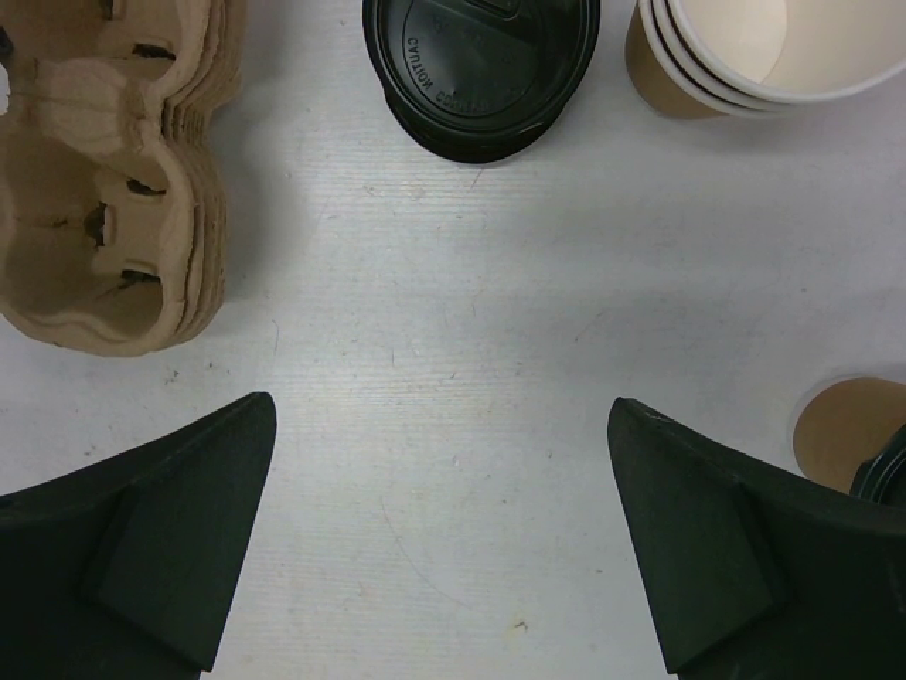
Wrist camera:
(1) gripper to the brown pulp cup carrier at pixel (115, 201): go left or go right?
Solution: Left, no doubt.
(2) How far forward until the jaws are level with the brown pulp cup carrier at pixel (115, 201)?
Solution: Around 14.9 cm to go.
(3) Is the black lid at pixel (479, 74) less than 20 cm from where the fingers end?
Solution: Yes.
